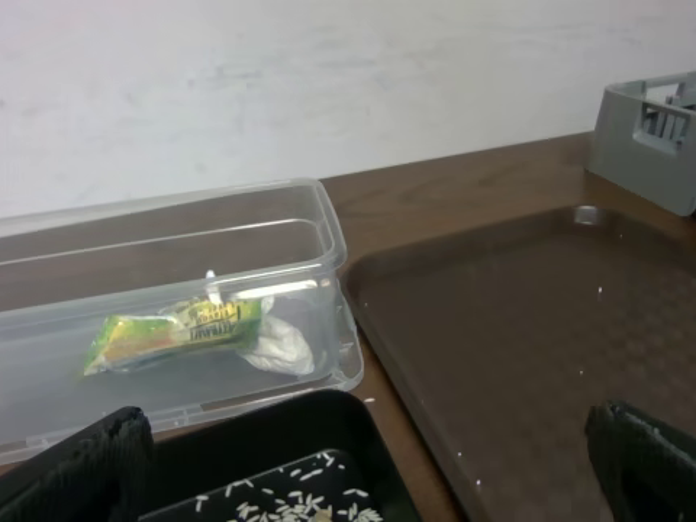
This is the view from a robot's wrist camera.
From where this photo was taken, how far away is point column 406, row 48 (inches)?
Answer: Maybe 22.7 inches.
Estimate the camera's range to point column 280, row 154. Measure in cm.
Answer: 59.6 centimetres.
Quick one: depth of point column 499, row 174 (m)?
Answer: 0.595 metres or so.
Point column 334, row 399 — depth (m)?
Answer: The depth is 0.259 metres.
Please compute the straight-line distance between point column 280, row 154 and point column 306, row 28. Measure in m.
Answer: I'd say 0.149 metres.
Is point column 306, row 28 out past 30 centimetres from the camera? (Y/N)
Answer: Y
